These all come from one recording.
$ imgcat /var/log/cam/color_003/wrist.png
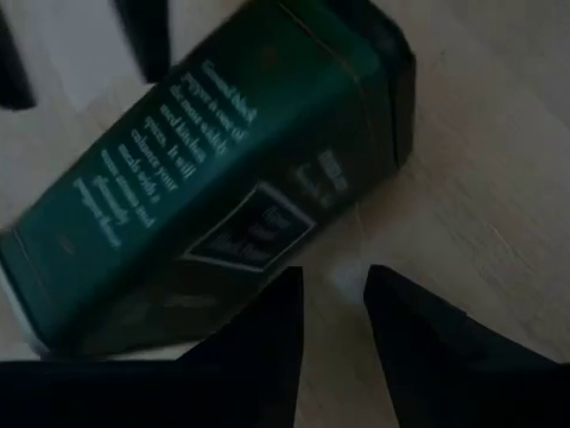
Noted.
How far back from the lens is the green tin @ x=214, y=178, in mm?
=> 62 mm
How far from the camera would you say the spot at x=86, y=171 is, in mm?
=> 70 mm
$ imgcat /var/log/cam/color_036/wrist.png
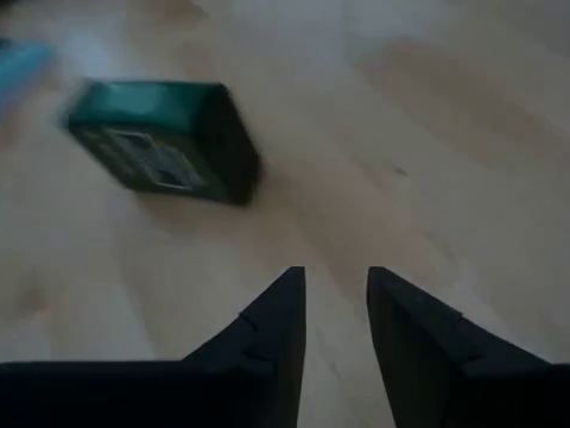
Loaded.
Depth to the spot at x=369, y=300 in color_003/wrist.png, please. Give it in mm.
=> 99 mm
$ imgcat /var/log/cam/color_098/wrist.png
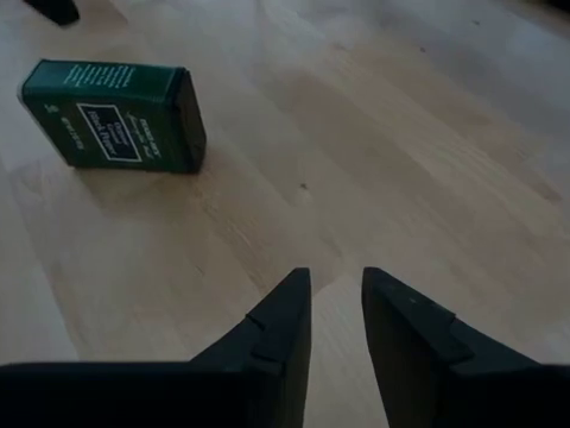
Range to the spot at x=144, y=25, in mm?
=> 338 mm
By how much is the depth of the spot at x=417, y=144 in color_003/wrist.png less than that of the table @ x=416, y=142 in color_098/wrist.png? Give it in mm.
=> 152 mm
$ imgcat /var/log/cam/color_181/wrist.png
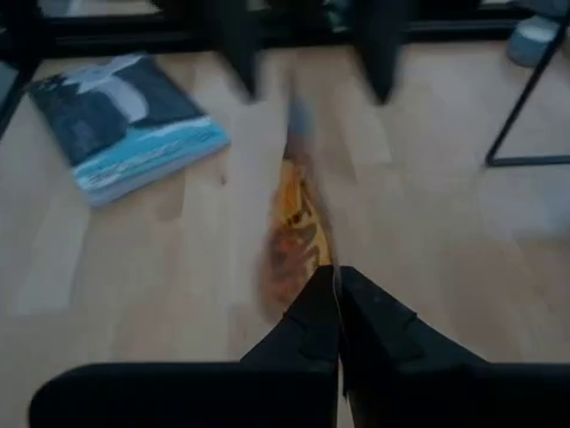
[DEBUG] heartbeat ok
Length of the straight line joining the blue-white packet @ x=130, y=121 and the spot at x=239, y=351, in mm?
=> 285 mm
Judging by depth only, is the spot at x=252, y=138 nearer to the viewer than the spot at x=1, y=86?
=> yes
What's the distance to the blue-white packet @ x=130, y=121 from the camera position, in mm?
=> 431 mm
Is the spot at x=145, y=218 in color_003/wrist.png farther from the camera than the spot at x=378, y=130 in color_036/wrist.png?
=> no
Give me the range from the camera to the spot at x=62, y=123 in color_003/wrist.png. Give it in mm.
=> 138 mm
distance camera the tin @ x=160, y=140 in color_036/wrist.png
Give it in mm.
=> 173 mm
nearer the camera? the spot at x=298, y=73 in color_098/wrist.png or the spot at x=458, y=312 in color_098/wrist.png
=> the spot at x=458, y=312 in color_098/wrist.png
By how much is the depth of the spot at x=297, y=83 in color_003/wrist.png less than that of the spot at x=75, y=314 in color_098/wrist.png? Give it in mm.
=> 131 mm
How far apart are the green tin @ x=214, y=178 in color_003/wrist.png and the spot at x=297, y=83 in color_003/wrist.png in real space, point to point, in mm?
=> 20 mm
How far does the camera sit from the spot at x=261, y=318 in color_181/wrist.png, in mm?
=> 301 mm
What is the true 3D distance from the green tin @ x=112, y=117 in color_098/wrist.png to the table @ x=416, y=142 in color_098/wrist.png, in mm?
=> 185 mm
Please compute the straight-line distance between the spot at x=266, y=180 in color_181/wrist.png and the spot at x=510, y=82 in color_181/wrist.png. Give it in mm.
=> 354 mm
